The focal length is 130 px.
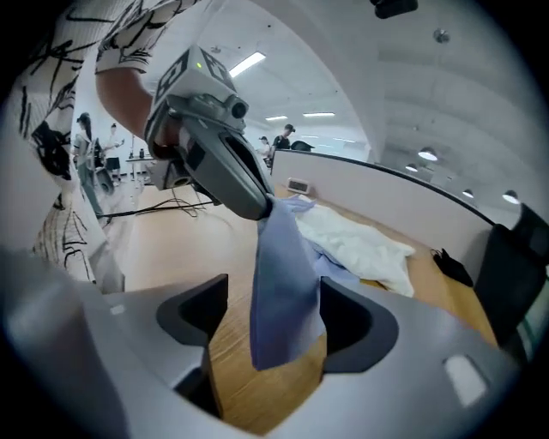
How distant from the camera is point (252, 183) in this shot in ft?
0.354

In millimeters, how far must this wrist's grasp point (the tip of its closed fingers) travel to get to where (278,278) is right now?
18

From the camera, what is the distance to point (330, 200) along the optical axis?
69.1 cm

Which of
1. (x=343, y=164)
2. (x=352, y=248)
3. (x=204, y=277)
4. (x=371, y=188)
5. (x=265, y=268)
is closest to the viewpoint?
(x=265, y=268)

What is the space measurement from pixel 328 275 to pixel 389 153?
6.650m

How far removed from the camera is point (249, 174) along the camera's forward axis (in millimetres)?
111

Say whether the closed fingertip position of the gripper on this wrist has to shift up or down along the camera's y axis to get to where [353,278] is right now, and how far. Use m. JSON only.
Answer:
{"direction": "down", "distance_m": 0.056}

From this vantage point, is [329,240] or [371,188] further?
[371,188]

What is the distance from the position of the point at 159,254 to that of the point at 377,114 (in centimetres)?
398.4

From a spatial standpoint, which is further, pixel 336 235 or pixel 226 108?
pixel 336 235

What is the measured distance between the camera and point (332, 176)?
659mm

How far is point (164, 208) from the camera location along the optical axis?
0.288 metres

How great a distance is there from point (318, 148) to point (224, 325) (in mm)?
5766

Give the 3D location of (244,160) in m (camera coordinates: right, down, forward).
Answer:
(-0.036, -0.061, 0.141)

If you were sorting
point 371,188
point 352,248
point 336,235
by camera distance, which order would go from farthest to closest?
point 371,188 > point 336,235 > point 352,248

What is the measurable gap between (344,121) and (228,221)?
219.21 inches

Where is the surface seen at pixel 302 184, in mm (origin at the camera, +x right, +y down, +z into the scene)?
(157, -169, 726)

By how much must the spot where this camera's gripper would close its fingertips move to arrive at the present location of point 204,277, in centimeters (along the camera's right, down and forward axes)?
(-8.8, 3.3, 4.6)

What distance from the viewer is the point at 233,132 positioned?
13.9cm

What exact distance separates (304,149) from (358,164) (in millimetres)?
944

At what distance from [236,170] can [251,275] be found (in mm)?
145

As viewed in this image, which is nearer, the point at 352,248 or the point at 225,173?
the point at 225,173

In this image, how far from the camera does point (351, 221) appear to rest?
40.5 centimetres

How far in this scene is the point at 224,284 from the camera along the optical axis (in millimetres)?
61

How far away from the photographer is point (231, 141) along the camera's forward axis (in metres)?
0.131

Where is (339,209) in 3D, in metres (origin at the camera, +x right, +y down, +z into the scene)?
(0.310, -0.022, 0.587)

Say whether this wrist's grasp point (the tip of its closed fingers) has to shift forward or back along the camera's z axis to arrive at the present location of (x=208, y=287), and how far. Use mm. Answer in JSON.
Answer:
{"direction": "back", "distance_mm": 57}
